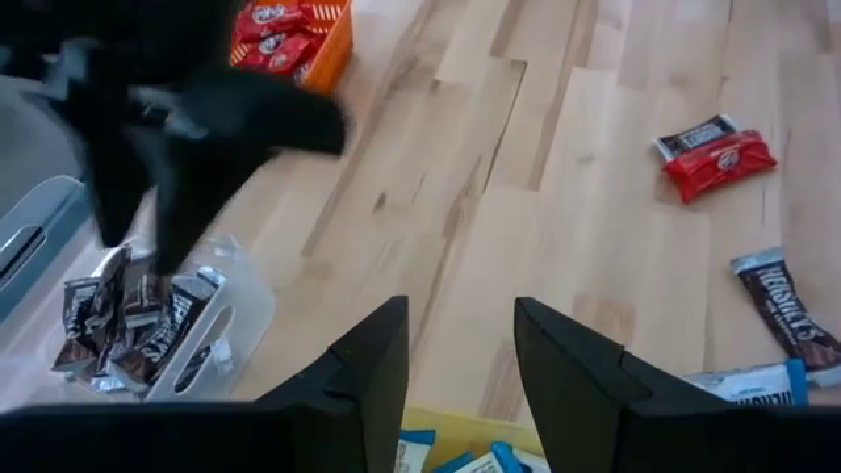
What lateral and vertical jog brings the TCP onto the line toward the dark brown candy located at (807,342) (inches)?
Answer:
Right by 9.1 in and down by 3.7 in.
